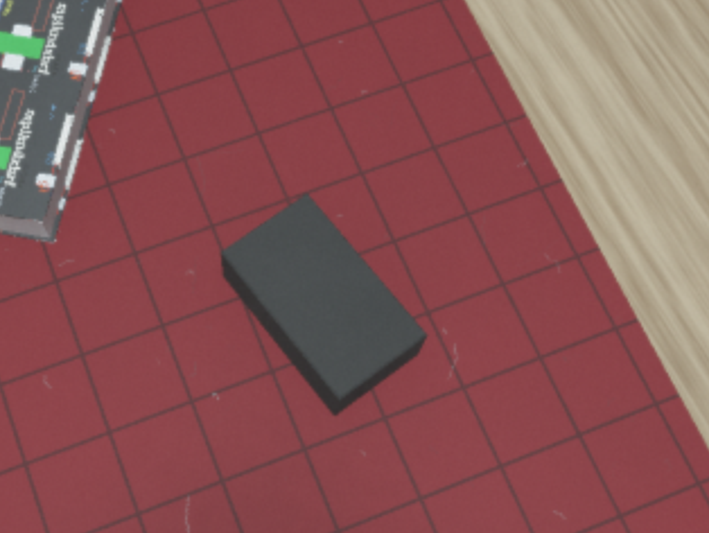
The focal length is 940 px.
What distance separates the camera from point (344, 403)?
13.43 inches

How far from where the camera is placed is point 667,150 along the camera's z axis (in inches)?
16.18

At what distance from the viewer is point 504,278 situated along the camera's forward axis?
381 millimetres

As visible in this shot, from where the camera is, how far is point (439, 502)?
0.34 metres

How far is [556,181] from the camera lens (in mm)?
400

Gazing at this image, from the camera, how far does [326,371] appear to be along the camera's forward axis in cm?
33.3

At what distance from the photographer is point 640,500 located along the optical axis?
35.0cm

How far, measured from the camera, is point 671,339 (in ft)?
1.24
